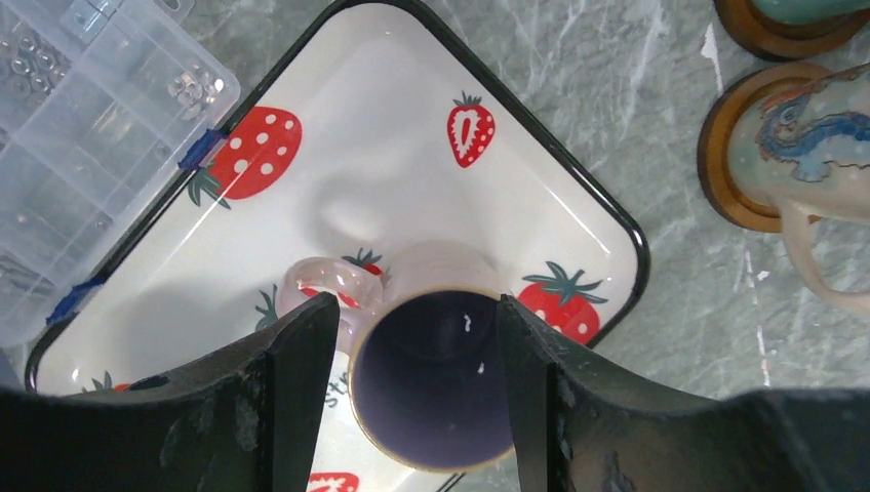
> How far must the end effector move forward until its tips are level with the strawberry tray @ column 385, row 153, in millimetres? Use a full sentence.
The remaining forward travel before the fingers are even with the strawberry tray @ column 385, row 153 is 142 mm.
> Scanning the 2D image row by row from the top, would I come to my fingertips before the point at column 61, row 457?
Yes.
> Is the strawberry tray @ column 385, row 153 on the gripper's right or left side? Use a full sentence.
To line up with the strawberry tray @ column 385, row 153, the gripper must shift left.
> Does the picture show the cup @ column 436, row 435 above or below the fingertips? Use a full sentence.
In the picture, the cup @ column 436, row 435 is below the fingertips.
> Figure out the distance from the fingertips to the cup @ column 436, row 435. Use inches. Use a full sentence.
The cup @ column 436, row 435 lies roughly 3.6 in from the fingertips.
